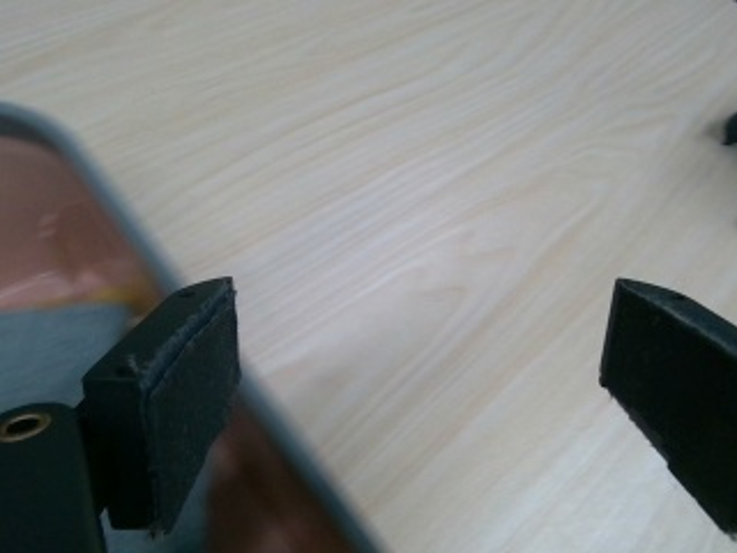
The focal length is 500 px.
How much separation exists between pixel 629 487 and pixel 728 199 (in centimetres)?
21.9

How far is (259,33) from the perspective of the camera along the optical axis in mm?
327

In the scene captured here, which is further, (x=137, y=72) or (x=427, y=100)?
(x=427, y=100)

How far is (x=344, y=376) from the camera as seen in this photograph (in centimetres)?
22.4

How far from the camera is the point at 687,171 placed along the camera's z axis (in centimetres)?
33.4

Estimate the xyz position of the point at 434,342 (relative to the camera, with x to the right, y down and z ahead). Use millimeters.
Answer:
(31, 31, 238)

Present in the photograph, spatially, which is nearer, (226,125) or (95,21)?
(226,125)

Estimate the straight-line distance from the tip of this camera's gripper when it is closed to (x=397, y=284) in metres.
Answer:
0.137

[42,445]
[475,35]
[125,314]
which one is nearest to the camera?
[42,445]

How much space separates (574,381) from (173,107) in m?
0.261

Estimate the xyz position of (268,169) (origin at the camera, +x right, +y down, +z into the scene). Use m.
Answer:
(-0.054, -0.058, 0.274)

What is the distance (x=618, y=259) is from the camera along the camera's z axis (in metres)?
0.284

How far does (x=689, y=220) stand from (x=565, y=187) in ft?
0.276

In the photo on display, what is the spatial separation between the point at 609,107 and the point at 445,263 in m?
0.199

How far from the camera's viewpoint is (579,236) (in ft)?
0.944

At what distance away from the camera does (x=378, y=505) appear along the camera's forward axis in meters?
0.200

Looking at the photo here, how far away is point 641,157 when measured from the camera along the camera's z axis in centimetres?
33.3

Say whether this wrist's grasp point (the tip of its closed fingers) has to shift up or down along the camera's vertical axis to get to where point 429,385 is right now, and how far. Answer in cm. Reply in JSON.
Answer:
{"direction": "down", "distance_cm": 4.2}

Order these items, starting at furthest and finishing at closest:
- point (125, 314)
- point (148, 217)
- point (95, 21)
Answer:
point (95, 21) > point (148, 217) > point (125, 314)

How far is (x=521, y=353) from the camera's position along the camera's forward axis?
24.4 centimetres

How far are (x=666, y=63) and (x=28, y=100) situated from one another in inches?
17.70

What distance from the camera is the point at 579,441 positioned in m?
0.226

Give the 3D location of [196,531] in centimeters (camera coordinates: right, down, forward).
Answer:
(-6.3, 9.4, 18.5)

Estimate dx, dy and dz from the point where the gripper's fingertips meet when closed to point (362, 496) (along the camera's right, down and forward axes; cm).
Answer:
(-1.4, 8.1, 8.7)

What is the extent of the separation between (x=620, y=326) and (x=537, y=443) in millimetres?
148

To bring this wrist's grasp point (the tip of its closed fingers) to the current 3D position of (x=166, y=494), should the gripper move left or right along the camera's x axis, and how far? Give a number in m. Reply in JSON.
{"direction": "left", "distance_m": 0.040}

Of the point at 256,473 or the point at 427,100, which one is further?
the point at 427,100
